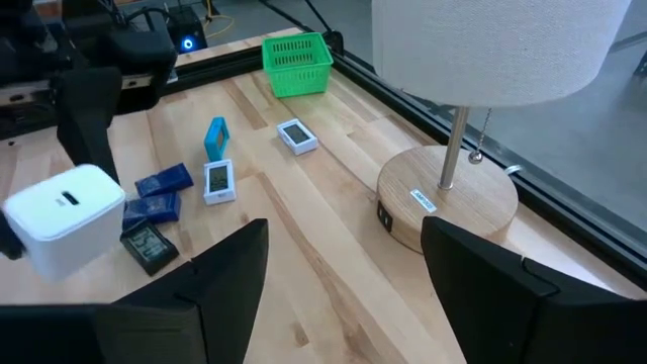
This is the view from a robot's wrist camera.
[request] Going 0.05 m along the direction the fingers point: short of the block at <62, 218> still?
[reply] no
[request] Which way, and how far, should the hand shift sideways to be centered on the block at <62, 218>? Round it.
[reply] Should be 12 cm left.
